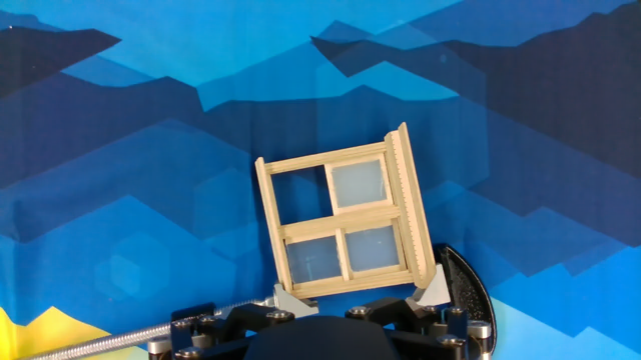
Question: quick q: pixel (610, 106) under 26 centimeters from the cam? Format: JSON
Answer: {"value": false}

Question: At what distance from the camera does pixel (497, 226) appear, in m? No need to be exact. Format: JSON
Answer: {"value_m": 0.45}

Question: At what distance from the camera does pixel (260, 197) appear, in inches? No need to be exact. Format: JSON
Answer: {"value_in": 17}

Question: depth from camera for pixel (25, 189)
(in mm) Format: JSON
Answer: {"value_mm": 438}

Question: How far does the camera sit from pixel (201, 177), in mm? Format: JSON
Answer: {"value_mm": 441}

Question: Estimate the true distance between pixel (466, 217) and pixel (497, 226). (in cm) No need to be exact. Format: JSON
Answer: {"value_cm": 3}

